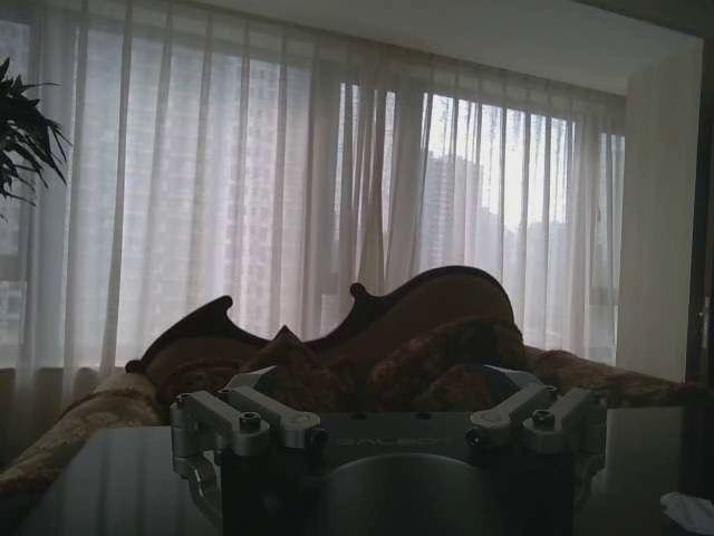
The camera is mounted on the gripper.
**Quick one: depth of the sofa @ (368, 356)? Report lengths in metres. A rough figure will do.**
roughly 1.8m

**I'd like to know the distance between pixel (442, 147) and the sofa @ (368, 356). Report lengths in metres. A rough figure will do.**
roughly 1.5m

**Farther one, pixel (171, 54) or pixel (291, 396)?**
pixel (171, 54)

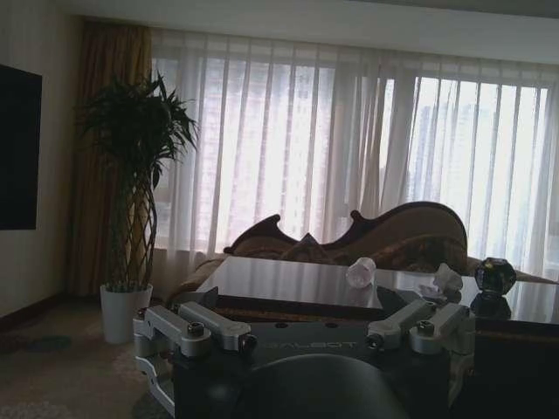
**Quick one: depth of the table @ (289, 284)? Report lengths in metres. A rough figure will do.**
roughly 0.8m

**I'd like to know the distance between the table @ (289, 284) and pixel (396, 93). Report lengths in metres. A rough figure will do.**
roughly 2.6m

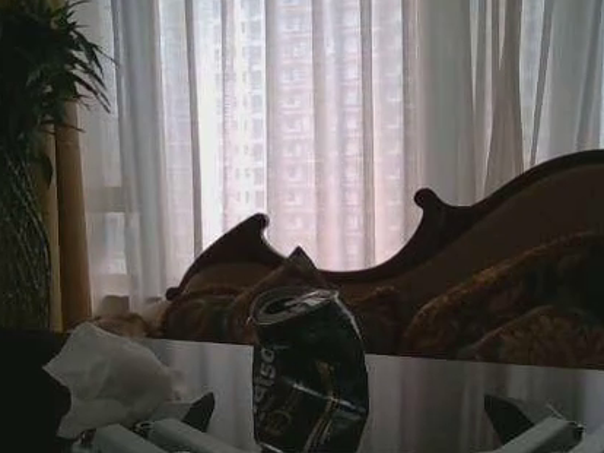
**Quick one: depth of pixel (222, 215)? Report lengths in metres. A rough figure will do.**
roughly 2.6m

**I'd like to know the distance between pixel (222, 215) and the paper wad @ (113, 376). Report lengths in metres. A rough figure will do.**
roughly 2.2m

